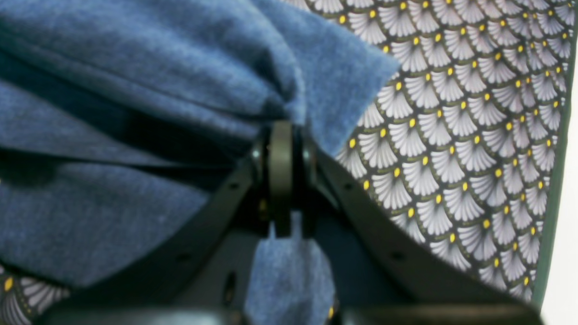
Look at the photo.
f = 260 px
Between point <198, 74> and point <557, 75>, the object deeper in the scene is point <557, 75>.
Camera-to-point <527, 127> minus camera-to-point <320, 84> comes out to 95 millimetres.
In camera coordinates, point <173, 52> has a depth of 119 millimetres.
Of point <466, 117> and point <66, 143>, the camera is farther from point <466, 117>.
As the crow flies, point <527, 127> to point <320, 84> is 215 millimetres.
